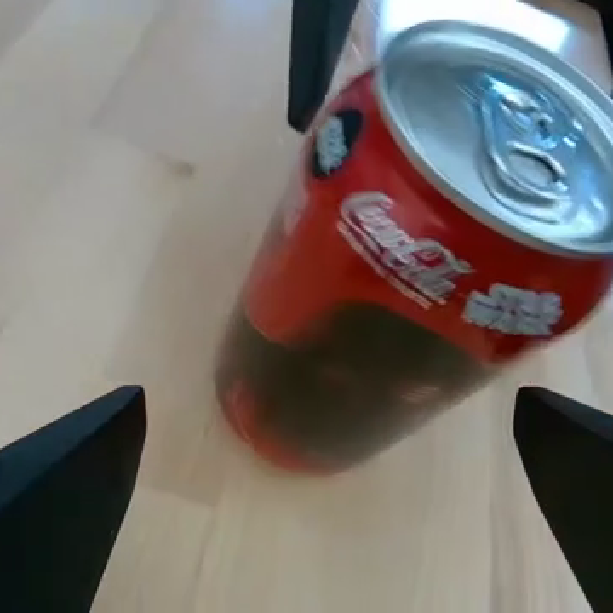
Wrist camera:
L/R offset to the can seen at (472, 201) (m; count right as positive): +0.02
